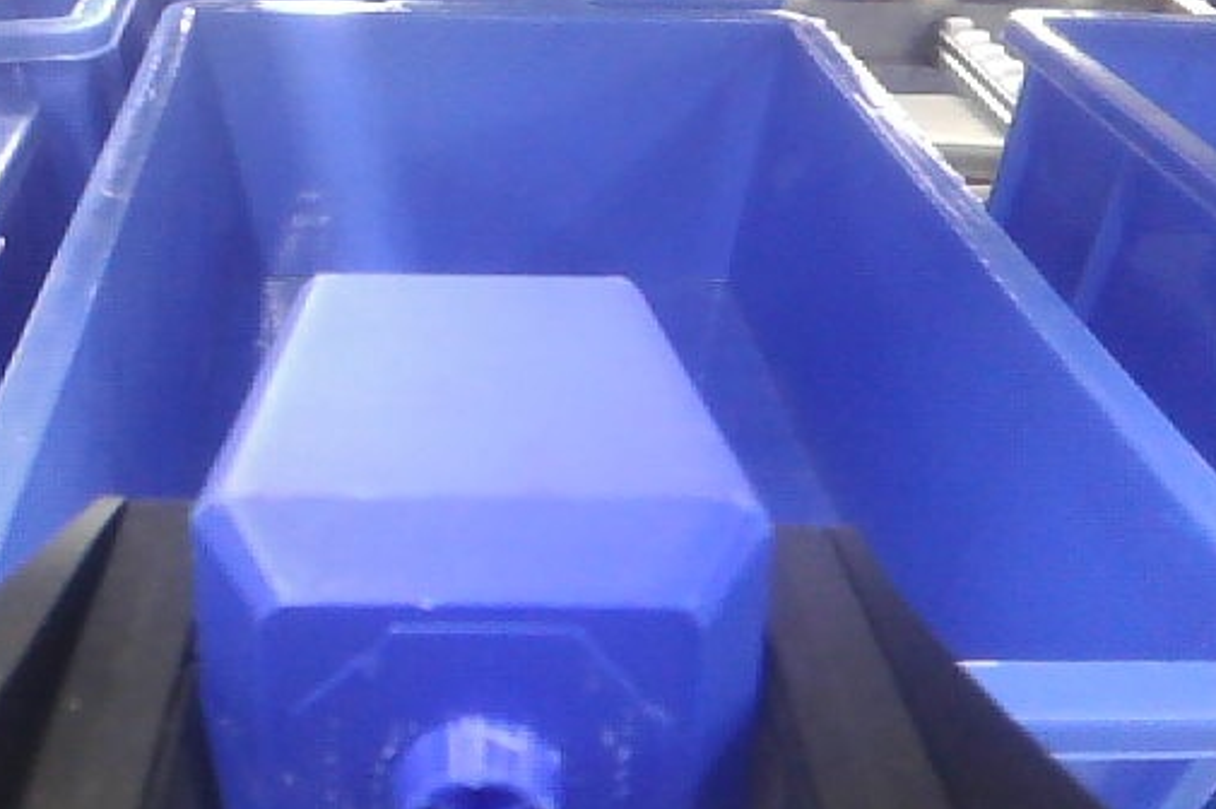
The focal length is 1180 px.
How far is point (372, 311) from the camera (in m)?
0.113
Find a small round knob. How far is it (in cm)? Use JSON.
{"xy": [475, 805], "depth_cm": 8.3}
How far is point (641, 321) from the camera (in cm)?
11.9
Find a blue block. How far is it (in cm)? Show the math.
Pixel: (482, 538)
Opposite edges: (199, 614), (765, 623)
Size in pixels = √((765 - 199)² + (623 - 614)²) = 566 px
Real size ≈ 4.1 cm
Distance = focal length · real size / size in pixels = 1180 · 4.1 / 566 = 8.5 cm
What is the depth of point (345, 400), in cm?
9.7
